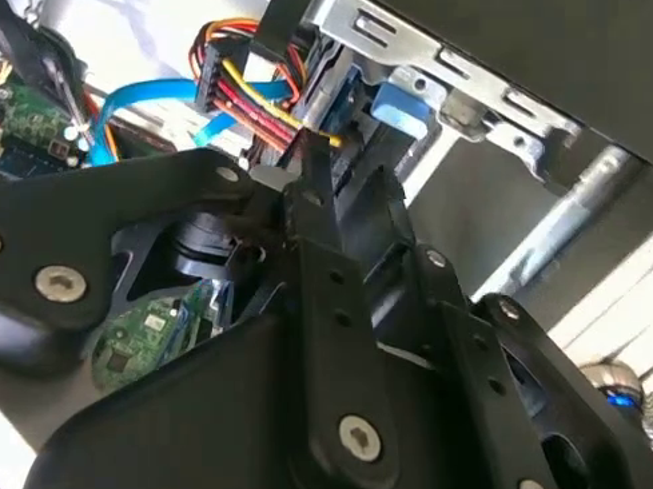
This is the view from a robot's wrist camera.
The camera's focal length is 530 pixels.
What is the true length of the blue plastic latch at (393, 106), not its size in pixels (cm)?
About 1.6cm
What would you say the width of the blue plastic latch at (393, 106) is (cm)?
About 1.1cm
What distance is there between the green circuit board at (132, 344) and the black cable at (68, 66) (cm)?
About 23.6cm
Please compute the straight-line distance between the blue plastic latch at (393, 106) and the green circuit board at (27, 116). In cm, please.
About 25.1cm
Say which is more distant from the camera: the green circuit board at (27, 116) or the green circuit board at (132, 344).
The green circuit board at (132, 344)
